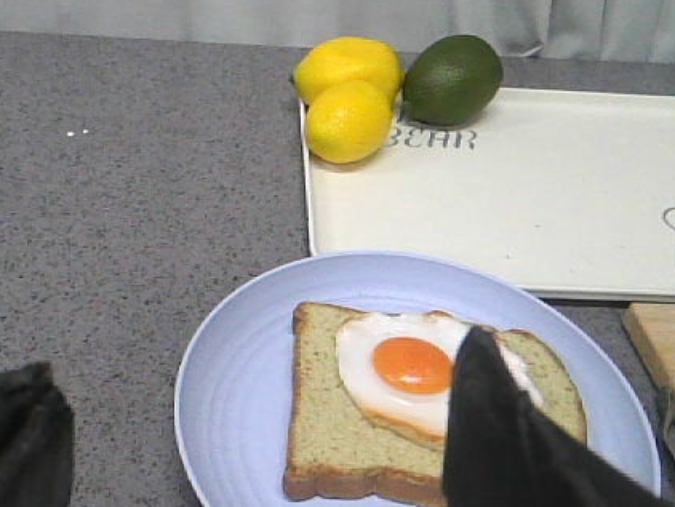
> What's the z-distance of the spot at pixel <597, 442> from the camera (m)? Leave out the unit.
0.399
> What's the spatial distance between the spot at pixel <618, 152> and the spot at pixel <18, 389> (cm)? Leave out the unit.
62.1
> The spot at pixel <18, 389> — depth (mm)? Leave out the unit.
92
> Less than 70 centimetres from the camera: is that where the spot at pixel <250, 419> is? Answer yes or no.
Yes
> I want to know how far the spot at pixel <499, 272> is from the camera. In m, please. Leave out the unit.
0.514
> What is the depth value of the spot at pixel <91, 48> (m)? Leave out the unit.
0.711
